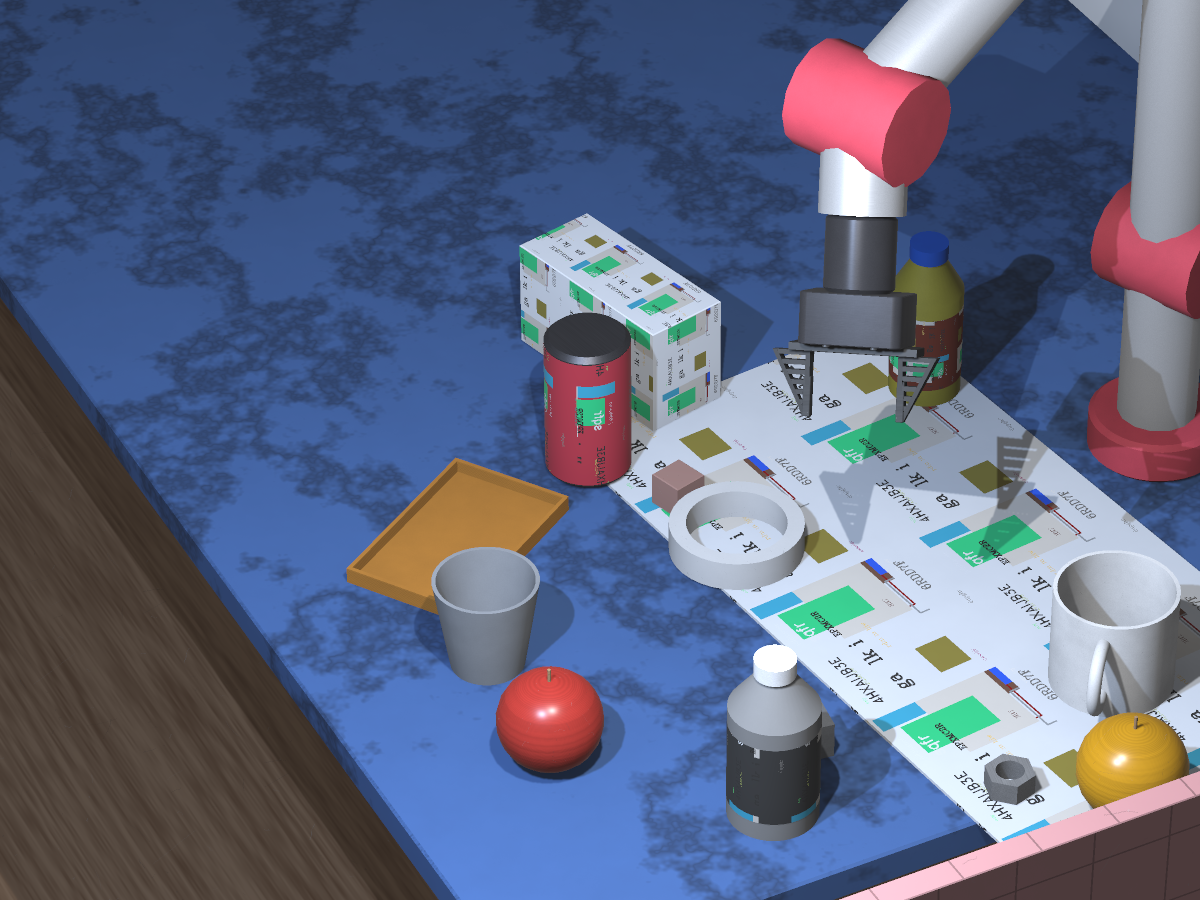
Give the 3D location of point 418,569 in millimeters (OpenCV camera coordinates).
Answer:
(-135, 89, 3751)

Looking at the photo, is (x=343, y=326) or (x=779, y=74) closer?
(x=343, y=326)

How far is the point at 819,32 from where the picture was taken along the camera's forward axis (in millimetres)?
4352

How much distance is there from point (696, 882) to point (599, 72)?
1.038 meters

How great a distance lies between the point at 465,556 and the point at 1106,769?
0.501 m

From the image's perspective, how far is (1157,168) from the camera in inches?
145.21

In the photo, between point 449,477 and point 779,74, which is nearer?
point 449,477

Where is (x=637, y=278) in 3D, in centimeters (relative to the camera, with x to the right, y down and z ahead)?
(2.9, -13.3, 389.2)

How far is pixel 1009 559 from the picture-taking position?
375.5 cm

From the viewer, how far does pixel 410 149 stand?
4210mm

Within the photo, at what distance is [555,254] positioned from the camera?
391.9 centimetres

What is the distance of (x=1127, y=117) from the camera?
4.240m

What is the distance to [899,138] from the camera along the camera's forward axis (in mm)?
3425

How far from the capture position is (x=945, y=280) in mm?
3855

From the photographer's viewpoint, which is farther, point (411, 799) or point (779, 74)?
point (779, 74)

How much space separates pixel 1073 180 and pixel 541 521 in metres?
0.644

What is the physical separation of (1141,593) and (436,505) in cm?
54.6
